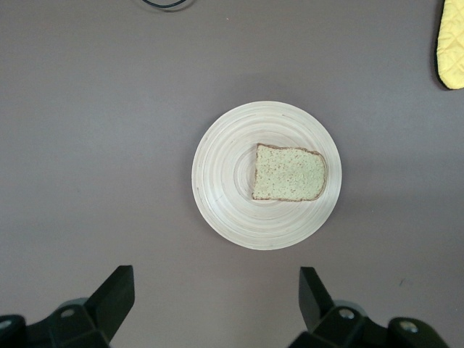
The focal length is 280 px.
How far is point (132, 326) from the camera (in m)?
0.66
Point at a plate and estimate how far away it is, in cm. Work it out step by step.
Location: (259, 225)
Opposite edges: (191, 175), (341, 175)
Span in pixels = 341 - 191 = 150 px
Physical span ≈ 30.1 cm
Distance = focal length × physical span / span in pixels = 280 × 30.1 / 150 = 56.2 cm
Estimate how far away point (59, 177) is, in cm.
61.9
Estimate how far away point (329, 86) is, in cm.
58.2
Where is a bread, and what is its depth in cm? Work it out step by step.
Location: (291, 174)
Opposite edges: (255, 171), (326, 177)
Span in pixels = √((326 - 255)² + (177 - 171)²) = 71 px
Physical span ≈ 14.3 cm
Distance = focal length × physical span / span in pixels = 280 × 14.3 / 71 = 56.4 cm
